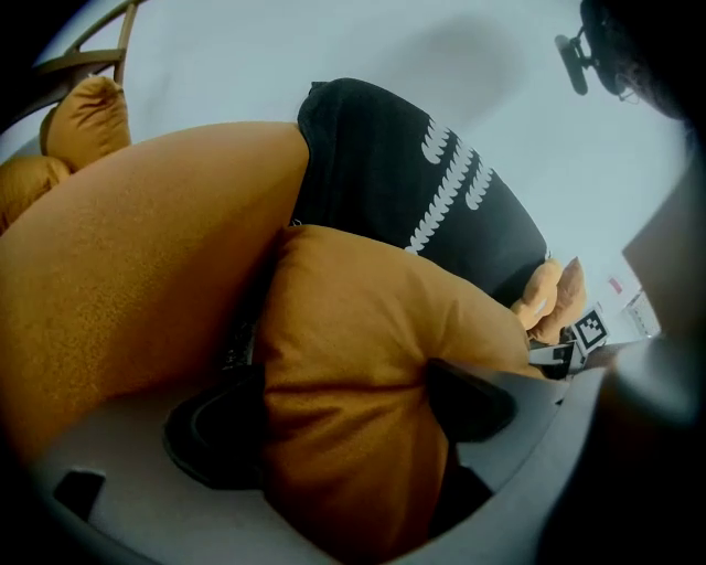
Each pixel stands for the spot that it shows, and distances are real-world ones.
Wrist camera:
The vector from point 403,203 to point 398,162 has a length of 0.072 metres.
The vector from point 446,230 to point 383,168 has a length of 0.183 metres.
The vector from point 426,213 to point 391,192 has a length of 0.084 metres.
